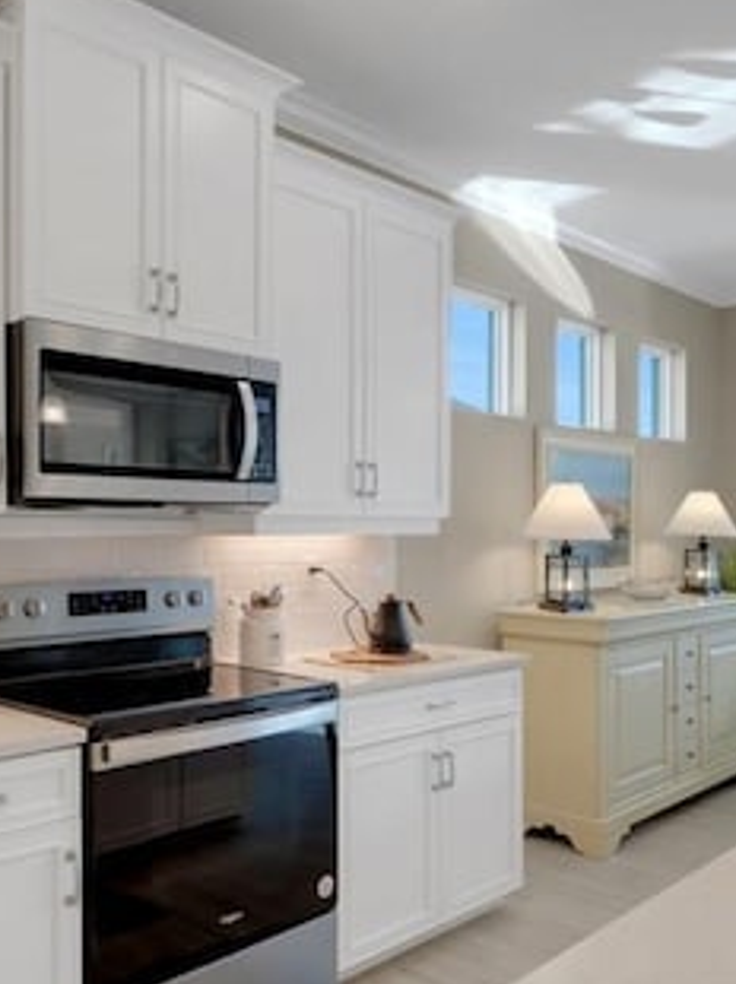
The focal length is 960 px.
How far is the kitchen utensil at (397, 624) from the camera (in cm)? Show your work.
Endpoints: (394, 593), (394, 657)
Real size ≈ 20.8 cm
Size in pixels = 657 - 593 = 64 px
Distance = focal length × real size / size in pixels = 960 × 20.8 / 64 = 312.0 cm
